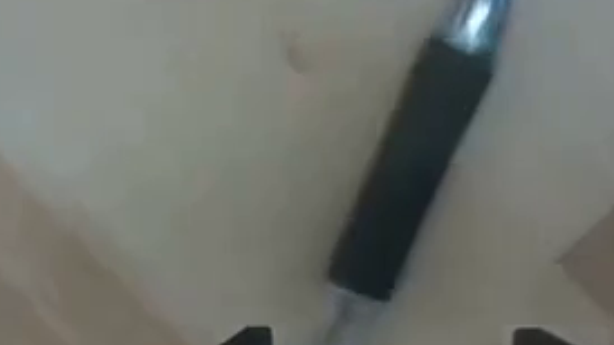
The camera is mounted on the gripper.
### Not the pixel distance, the real one: how far is the black pen at (404,191) from the spot at pixel (482,126)?
[A] 1.5 centimeters
[B] 2.7 centimeters
[A]

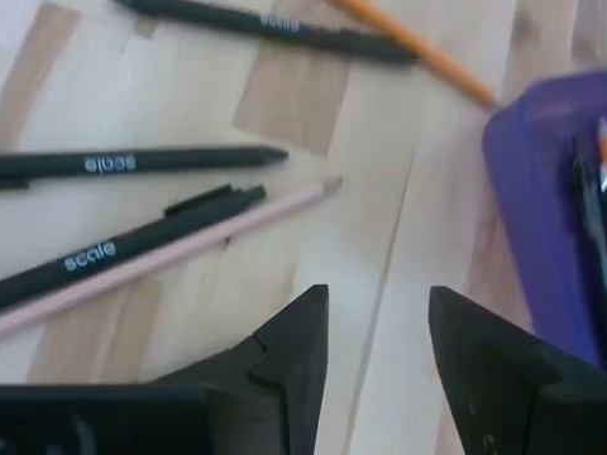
### Not the pixel distance, the real one: how far is the spot at pixel (486,22) from the pale pencil at (153,260)?
[A] 35.3 centimeters
[B] 22.1 centimeters
[B]

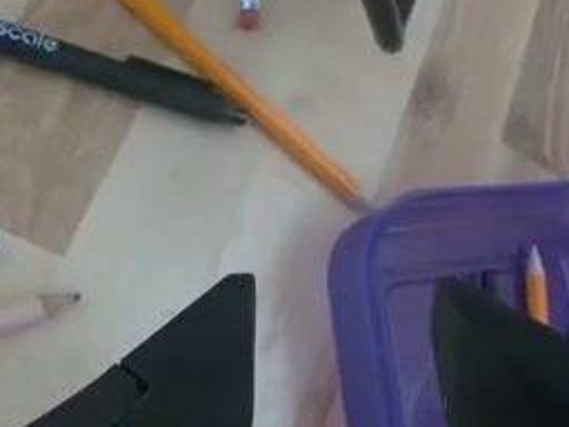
### Not the pixel distance, the real one: how far is the spot at pixel (523,65) from the open purple supply box at (567,296)?
[A] 9.7 centimeters
[B] 14.2 centimeters
[A]

